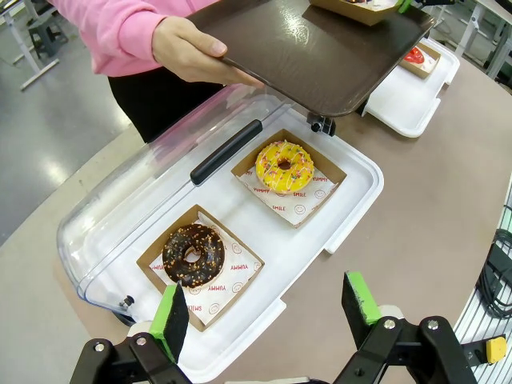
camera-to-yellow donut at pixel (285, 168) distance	46.7 cm.
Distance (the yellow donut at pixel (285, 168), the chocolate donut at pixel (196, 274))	21.7 cm.
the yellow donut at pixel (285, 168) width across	9.0 cm.
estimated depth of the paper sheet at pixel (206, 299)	39.6 cm.
